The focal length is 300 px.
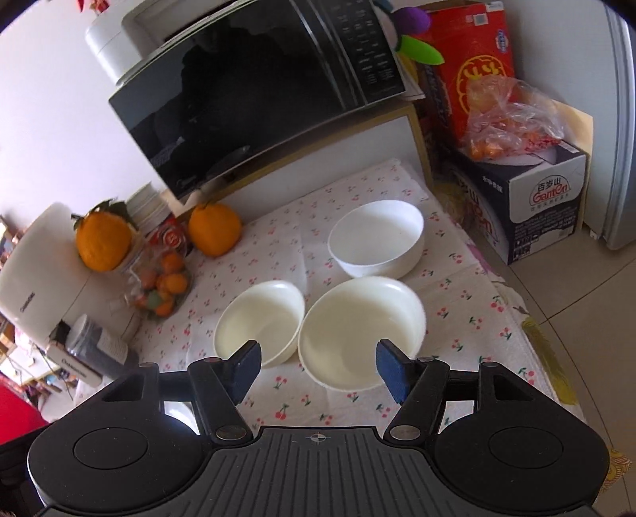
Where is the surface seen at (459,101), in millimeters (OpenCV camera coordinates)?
(315, -389, 531)

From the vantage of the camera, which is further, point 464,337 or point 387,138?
point 387,138

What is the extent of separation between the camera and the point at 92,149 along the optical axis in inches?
17.54

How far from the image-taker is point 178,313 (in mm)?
456

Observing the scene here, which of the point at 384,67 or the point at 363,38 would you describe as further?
the point at 384,67

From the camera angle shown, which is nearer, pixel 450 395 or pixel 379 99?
pixel 450 395

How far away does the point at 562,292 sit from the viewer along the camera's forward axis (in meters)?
0.501

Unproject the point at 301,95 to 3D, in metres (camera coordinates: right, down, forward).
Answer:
(-0.028, -0.281, 0.406)

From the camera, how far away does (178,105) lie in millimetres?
379

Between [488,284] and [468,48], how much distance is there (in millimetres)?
533

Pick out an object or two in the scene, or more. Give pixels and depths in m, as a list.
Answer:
- table [457, 318]: 0.261 m

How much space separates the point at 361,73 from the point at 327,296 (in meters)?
0.352

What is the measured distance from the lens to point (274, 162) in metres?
0.521

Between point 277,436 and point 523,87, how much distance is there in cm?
71.5

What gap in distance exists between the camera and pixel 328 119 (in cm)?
43.7

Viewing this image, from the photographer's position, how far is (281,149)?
1.761 ft

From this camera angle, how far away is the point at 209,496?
3.7 centimetres

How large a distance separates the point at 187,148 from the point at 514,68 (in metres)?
0.787
